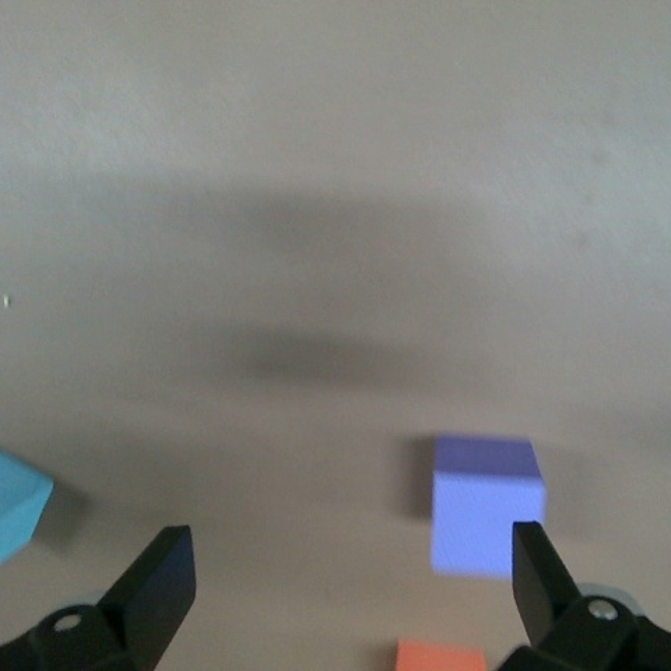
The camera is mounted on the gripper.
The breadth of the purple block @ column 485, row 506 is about 6.1cm.
